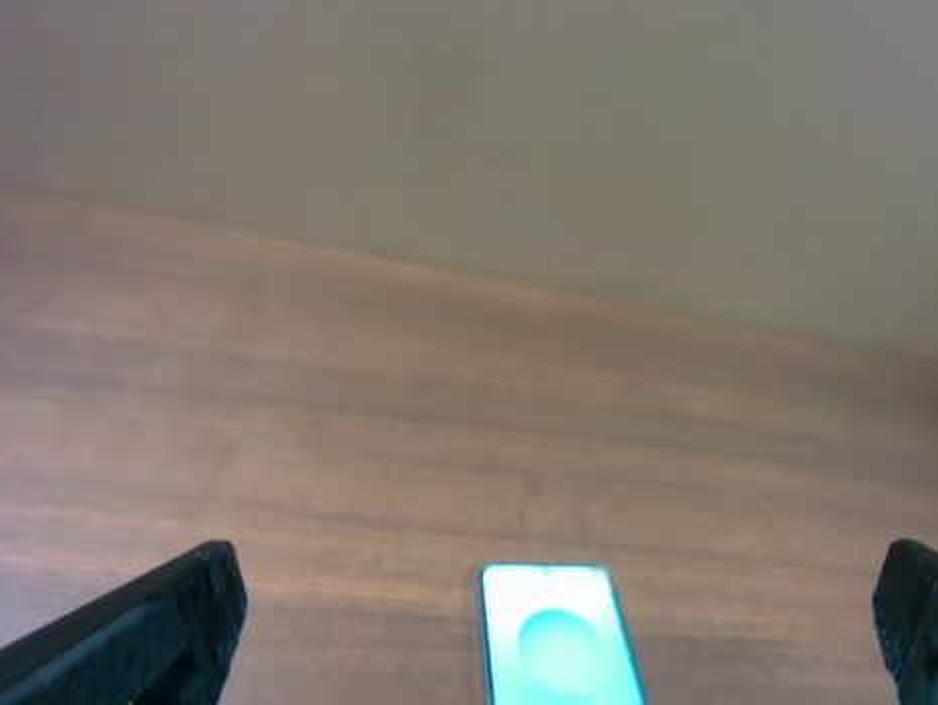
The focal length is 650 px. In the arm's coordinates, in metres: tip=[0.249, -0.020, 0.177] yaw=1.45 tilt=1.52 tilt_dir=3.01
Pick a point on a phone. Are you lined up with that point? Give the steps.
Phone: pixel (556, 645)
Going straight down, the gripper lands: below the image
Error right in the image ≈ 0.047 m
Error up in the image ≈ 0.129 m
Image right, in the arm's axes = (cos(yaw), sin(yaw)) = (cos(1.45), sin(1.45)) = (0.121, 0.993)
Image up, in the arm's axes = (-sin(yaw), cos(yaw)) = (-0.993, 0.121)
Move = error right × image right + error up × image up = 0.047 × (0.121, 0.993) + 0.129 × (-0.993, 0.121) = (-0.122, 0.062) m
Goal = tip + move = (0.249, -0.020) + (-0.122, 0.062) = (0.127, 0.042) m
Length of the move = √((-0.122)² + 0.062²) = 0.137 m
Lined up (within 0.02 m)? 0.137 ≥ 0.02, so no
